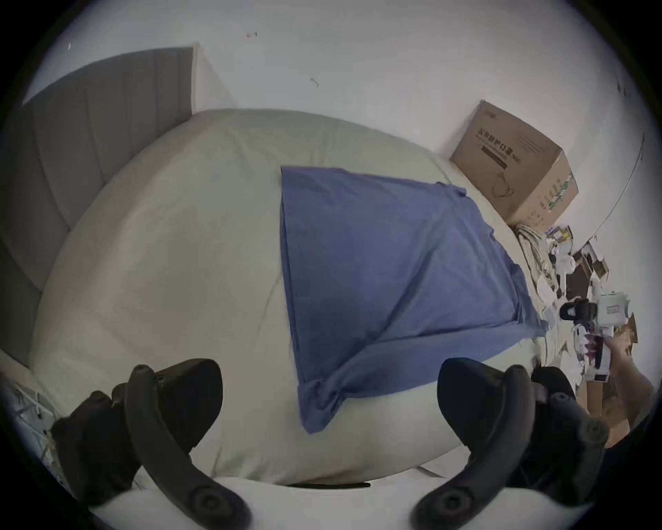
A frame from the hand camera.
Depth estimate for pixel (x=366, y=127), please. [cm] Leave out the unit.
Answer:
83.0
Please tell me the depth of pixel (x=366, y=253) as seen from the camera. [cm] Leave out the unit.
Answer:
28.7
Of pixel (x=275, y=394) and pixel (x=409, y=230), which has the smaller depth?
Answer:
pixel (x=275, y=394)
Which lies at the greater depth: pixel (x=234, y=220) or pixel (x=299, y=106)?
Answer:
pixel (x=299, y=106)
